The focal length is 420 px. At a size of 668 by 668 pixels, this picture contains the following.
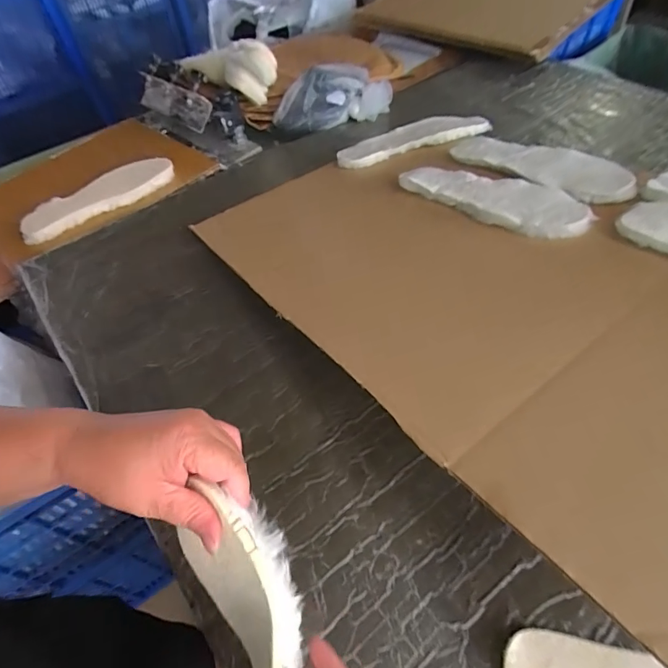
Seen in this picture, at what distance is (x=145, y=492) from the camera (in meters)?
0.27

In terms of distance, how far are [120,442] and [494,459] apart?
275 mm

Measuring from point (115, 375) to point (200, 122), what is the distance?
0.57 m

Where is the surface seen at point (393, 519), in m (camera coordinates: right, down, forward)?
(0.059, 0.184, 0.422)

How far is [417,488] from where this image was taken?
0.44 metres

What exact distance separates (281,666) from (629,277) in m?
0.48

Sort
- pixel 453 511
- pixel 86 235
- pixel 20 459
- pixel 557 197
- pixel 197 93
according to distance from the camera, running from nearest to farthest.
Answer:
pixel 20 459 → pixel 453 511 → pixel 557 197 → pixel 86 235 → pixel 197 93

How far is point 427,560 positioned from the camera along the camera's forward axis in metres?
0.40

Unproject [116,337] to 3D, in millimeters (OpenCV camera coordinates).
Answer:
(-296, 5, 579)

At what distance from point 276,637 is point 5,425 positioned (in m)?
0.23

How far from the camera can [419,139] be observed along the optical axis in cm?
75.8

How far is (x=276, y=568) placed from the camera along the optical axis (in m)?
0.28

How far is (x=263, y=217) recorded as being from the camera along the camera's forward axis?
71.4cm

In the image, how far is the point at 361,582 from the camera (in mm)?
388

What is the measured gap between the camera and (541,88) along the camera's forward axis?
36.26 inches

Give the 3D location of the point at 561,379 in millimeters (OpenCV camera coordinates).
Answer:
(205, 41, 384)

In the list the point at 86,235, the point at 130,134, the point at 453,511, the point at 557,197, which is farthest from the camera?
the point at 130,134

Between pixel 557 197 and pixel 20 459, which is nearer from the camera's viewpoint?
pixel 20 459

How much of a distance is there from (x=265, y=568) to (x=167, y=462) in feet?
0.30

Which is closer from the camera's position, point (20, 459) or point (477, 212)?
point (20, 459)

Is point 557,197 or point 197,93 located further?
point 197,93

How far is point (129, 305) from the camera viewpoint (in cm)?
61.6

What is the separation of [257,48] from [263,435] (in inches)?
27.74
